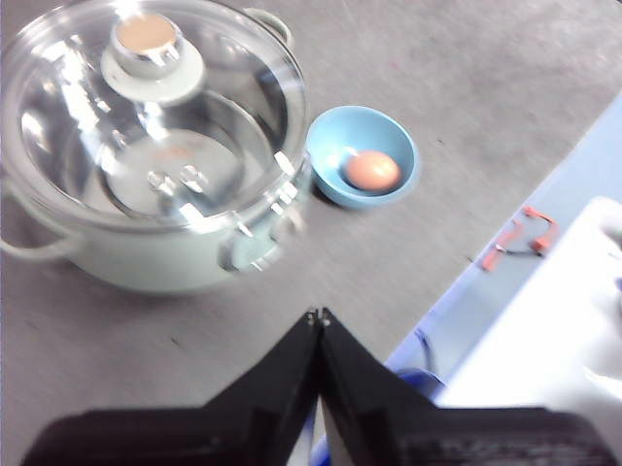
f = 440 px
Operator: the lid seen at [147, 108] or the plate seen at [335, 146] nearer to camera
Robot: the lid
Operator: what depth is the egg seen at [371, 172] at
Answer in millimetres. A rough figure will do.
Robot: 474 millimetres
Operator: What depth would a depth sensor at the camera report for the surface at [568, 331] (millimetres)? A rough figure will do.
Robot: 480 millimetres
